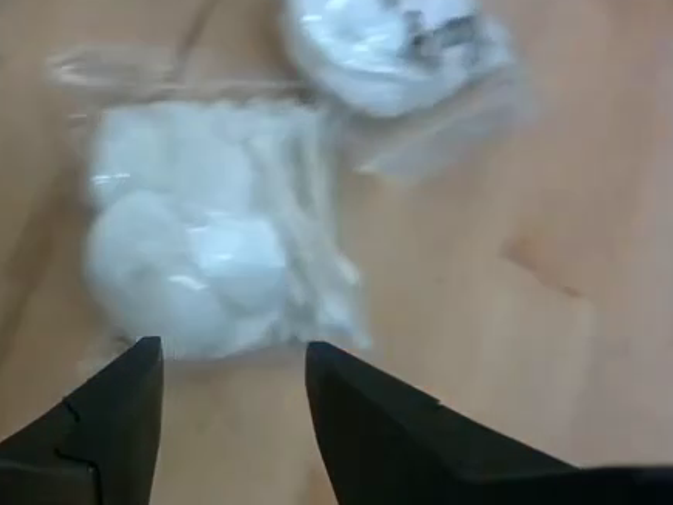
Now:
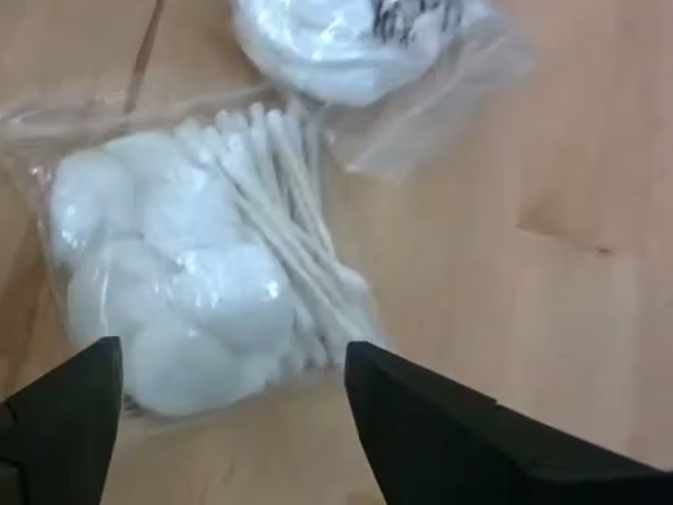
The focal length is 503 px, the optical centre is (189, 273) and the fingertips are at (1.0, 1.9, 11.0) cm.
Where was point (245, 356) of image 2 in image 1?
[240, 316]
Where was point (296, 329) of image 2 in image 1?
[287, 301]
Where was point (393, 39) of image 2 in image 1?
[422, 63]
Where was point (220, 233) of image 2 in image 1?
[237, 202]
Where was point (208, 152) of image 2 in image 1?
[237, 131]
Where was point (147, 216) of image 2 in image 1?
[174, 175]
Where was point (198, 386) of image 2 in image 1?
[196, 336]
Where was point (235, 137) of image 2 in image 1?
[264, 122]
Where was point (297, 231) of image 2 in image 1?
[305, 215]
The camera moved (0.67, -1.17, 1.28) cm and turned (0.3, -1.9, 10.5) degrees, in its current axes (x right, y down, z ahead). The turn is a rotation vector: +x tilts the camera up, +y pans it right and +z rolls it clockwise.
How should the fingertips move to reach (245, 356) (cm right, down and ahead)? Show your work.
Match in image 1: (240, 316)
Lens distortion: small
Corrected for the turn = (240, 316) rotated by (-0.3, 1.9, -10.5) degrees = (264, 307)
Shift in y = 307 - 356 = -49 px
Pixels from centre = 307 - 273 = 34 px
Depth = (focal length * move down - pixels from centre * move ahead) / shift = (503 * (-1.17) - 34 * 1.28) / (-49) = (-588.51 - 43.52) / (-49) = -632.03 / (-49) = 12.9 cm
Right of the camera = (x - centre x) * depth / focal length = (245 - 189) * 12.9 / 503 = 1.4 cm
Down from the camera = (y - centre y) * depth / focal length = (356 - 273) * 12.9 / 503 = 2.1 cm
Offset = (right, down, depth) - fingertips = (1.4, 2.1, 12.9) - (1.0, 1.9, 11.0) = (0.4, 0.2, 1.9) cm
Is that point where the fingertips would close? no
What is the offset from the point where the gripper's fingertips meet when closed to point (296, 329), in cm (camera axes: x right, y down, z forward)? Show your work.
Match in image 1: (287, 301)
Lens distortion: small
Corrected for the turn = (287, 301) rotated by (-0.3, 1.9, -10.5) degrees = (308, 284)
Shift in y = 284 - 329 = -45 px
Pixels from centre = 284 - 273 = 11 px
Depth = (focal length * move down - pixels from centre * move ahead) / shift = (503 * (-1.17) - 11 * 1.28) / (-45) = (-588.51 - 14.08) / (-45) = -602.59 / (-45) = 13.4 cm
Right of the camera = (x - centre x) * depth / focal length = (296 - 189) * 13.4 / 503 = 2.9 cm
Down from the camera = (y - centre y) * depth / focal length = (329 - 273) * 13.4 / 503 = 1.5 cm
Offset = (right, down, depth) - fingertips = (2.9, 1.5, 13.4) - (1.0, 1.9, 11.0) = (1.9, -0.4, 2.4) cm
Is that point where the fingertips would close? no
